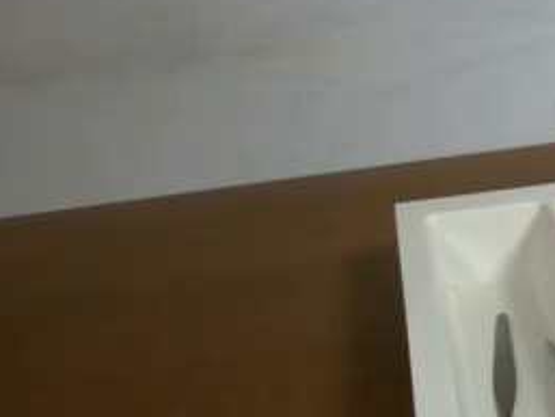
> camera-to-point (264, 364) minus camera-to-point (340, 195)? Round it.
-18 cm
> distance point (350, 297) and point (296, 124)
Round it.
21 cm
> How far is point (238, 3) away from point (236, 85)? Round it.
7 cm
